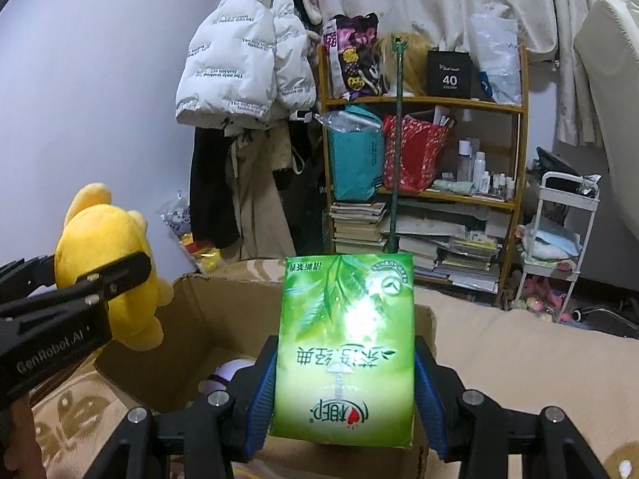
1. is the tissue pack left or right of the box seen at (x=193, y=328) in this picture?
right
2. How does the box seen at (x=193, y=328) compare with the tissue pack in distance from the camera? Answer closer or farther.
farther
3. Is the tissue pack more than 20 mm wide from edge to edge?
yes
